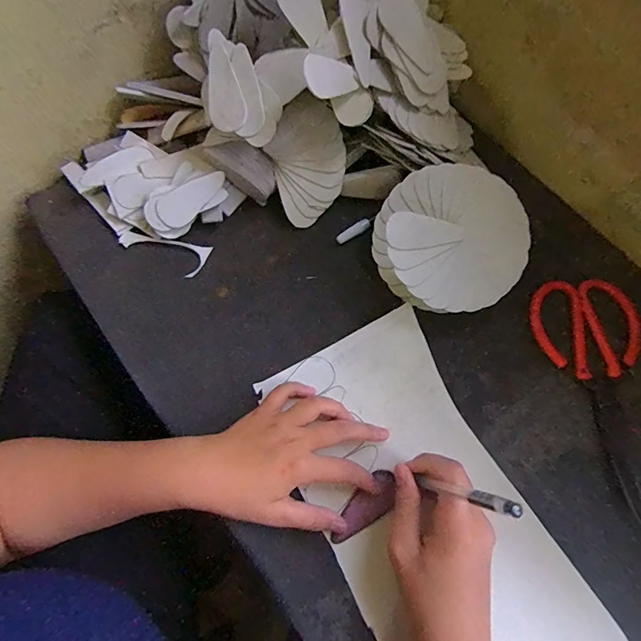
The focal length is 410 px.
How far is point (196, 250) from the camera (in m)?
0.40
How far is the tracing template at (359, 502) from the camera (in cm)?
33.8
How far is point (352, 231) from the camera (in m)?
0.41
